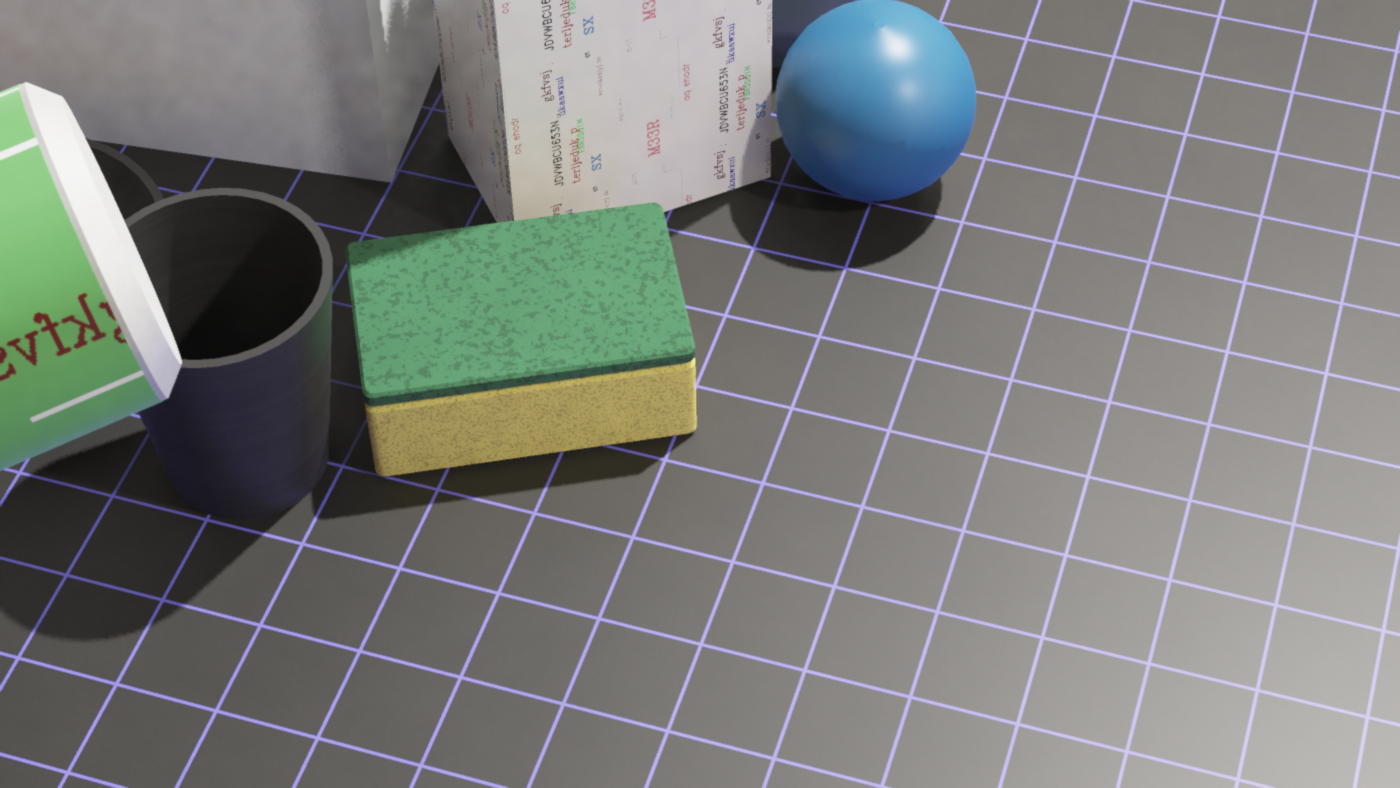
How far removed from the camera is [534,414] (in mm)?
830

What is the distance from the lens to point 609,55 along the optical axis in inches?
33.56

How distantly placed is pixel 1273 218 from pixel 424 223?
28.8 centimetres

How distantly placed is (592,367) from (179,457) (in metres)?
0.13

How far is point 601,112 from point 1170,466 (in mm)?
214

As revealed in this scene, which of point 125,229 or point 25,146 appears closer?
point 25,146

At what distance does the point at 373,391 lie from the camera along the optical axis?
81.2 centimetres

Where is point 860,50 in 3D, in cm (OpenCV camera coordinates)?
(5.2, -11.1, 87.2)

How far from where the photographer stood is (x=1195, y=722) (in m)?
0.78

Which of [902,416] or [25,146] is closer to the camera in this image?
[25,146]

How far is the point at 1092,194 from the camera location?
92.0cm

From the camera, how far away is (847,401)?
0.86 m

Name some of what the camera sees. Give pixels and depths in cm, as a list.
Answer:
- sponge (521,338): 82.5 cm
- ball (875,100): 86.9 cm

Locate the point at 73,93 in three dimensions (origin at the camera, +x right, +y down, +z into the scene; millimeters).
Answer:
(-216, -104, 927)

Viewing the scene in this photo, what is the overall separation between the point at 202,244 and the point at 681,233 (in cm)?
17.2

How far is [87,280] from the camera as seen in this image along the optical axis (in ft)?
1.28

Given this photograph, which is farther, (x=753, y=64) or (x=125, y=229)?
(x=753, y=64)

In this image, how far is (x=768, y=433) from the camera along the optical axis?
0.85 meters
